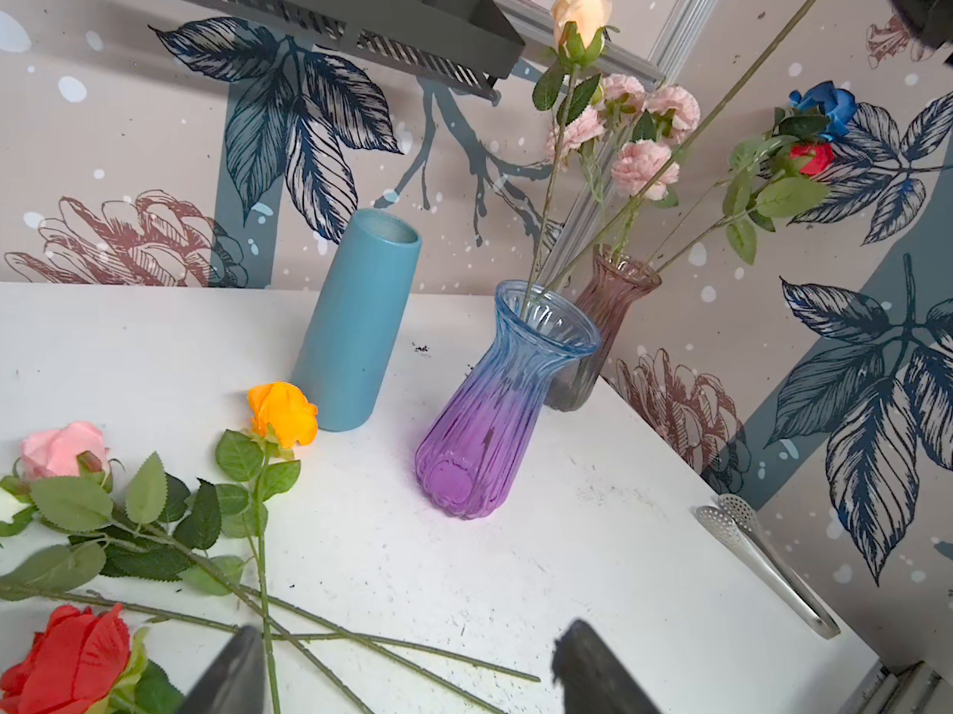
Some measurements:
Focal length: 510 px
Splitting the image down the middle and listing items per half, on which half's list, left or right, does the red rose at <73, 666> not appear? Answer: right
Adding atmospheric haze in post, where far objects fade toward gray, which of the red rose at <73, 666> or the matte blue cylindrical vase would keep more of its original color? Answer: the red rose
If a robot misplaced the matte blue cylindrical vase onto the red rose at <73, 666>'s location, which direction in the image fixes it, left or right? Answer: right
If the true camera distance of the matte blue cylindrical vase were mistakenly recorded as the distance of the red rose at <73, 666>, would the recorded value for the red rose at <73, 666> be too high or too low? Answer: too high
